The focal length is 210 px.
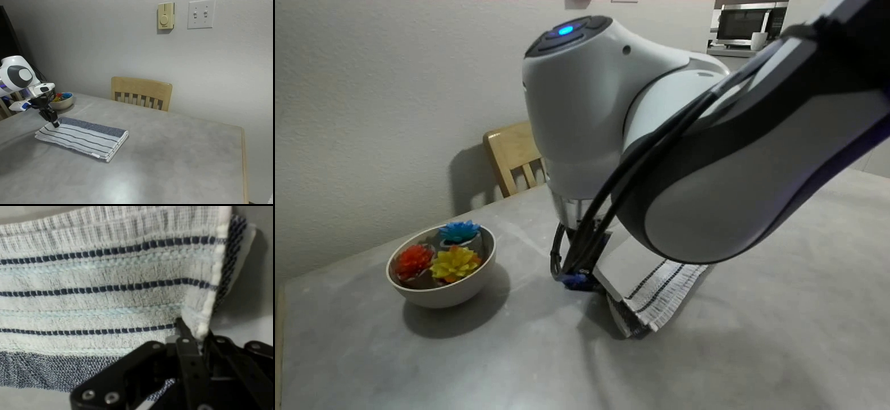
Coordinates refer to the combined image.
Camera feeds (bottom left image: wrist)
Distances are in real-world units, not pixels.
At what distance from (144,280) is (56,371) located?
139 millimetres

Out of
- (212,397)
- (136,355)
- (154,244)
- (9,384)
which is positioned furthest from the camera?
(9,384)

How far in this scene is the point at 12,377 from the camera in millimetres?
247

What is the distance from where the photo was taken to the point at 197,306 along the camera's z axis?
0.147 m

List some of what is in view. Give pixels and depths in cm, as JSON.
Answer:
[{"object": "towel", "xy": [91, 300], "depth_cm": 17.5}]

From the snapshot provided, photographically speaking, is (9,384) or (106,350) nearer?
(106,350)

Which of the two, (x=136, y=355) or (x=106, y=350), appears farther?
(x=106, y=350)

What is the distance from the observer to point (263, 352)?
0.358 ft

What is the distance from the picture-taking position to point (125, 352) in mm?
188

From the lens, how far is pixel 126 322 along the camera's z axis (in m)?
0.175

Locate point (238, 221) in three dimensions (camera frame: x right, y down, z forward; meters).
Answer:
(0.067, -0.057, 0.132)

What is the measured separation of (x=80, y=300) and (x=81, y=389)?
10.1 cm

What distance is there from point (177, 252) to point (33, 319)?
0.480 feet

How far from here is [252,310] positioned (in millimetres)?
160

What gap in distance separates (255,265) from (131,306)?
98 mm

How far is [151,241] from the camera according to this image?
0.142m

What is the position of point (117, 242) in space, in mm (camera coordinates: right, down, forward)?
(-14, -47, 150)

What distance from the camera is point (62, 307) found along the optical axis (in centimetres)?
18.6
